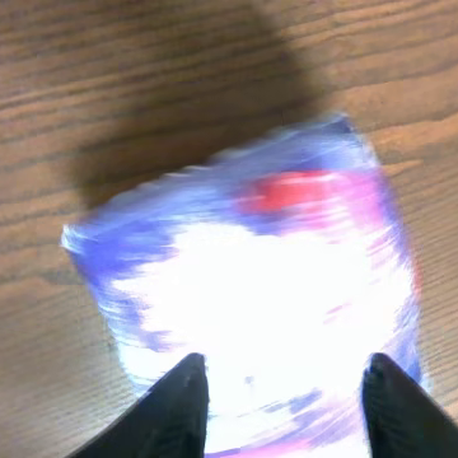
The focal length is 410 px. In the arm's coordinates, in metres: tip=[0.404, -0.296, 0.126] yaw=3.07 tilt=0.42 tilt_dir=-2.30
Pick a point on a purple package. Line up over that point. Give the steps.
Purple package: at (243, 260)
Going straight down, the gripper lands at: (238, 300)
Offset right in the image ~ 0.002 m
Offset up in the image ~ 0.015 m
Image right, in the arm's axes = (cos(yaw), sin(yaw)) = (cos(3.07), sin(3.07)) = (-0.997, 0.072)
Image up, in the arm's axes = (-sin(yaw), cos(yaw)) = (-0.072, -0.997)
Move = offset right * image right + offset up * image up = 0.002 * (-0.997, 0.072) + 0.015 * (-0.072, -0.997) = (-0.003, -0.015) m
Target = tip + move = (0.404, -0.296) + (-0.003, -0.015) = (0.401, -0.311) m
Length of the move = sqrt((-0.003)**2 + (-0.015)**2) = 0.015 m
Lined up already (within 0.02 m)? 0.015 < 0.02, so yes
